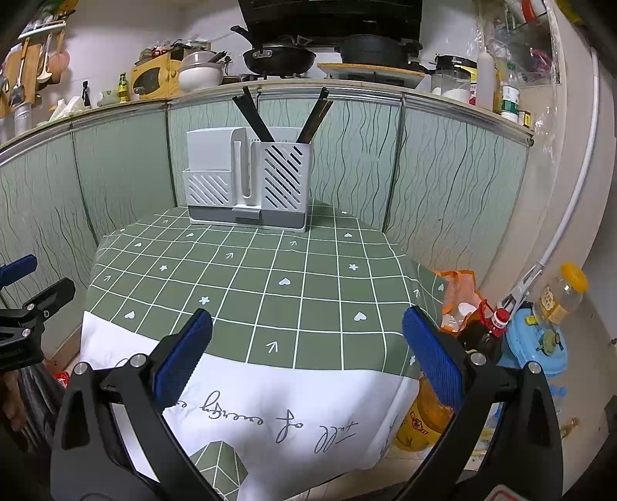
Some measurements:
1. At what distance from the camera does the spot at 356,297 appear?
0.301 m.
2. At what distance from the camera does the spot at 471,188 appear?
0.569 m.
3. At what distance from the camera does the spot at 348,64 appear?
0.651 m.
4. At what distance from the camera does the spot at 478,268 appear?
0.680 m.
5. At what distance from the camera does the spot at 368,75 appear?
0.728 m.
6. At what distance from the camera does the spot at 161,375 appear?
0.060 m.
